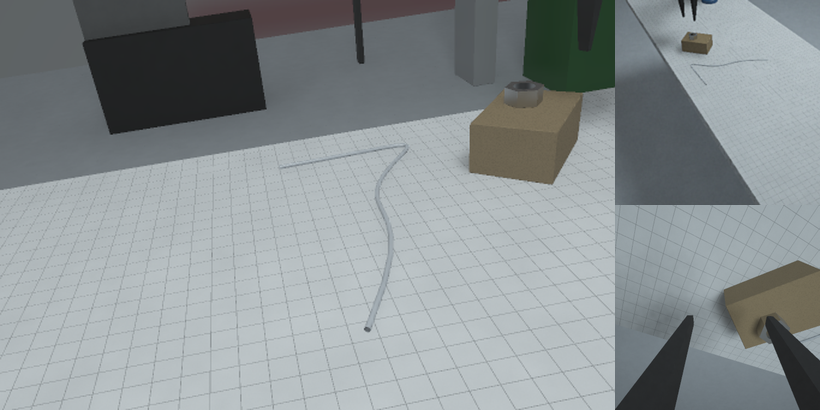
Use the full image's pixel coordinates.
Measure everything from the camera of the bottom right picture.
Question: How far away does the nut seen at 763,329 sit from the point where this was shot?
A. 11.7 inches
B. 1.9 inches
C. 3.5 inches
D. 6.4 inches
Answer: D

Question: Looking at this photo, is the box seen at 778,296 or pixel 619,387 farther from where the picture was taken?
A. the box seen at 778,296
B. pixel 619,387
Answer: B

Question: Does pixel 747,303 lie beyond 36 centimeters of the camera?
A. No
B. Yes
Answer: A

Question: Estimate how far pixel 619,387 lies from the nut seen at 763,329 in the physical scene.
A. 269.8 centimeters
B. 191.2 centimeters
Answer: B

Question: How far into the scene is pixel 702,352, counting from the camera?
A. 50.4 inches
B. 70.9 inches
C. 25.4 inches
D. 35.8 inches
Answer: A

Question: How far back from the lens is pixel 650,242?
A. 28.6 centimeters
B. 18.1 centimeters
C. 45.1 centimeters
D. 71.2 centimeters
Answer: B

